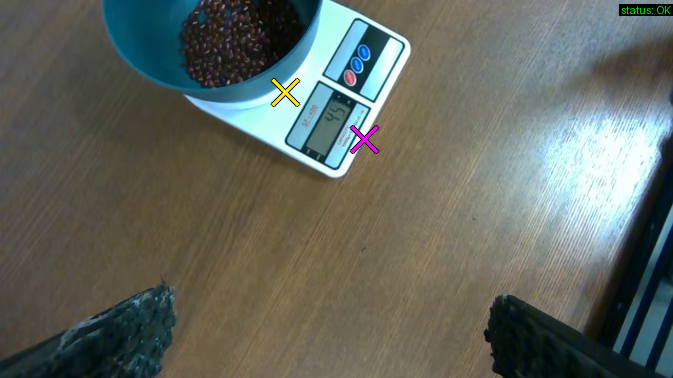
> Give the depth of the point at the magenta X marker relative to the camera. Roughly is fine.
Approximately 0.33m.
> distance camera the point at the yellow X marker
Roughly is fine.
The camera is 0.32m from the point at the yellow X marker.
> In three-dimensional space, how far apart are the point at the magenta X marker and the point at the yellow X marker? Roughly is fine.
~0.09m
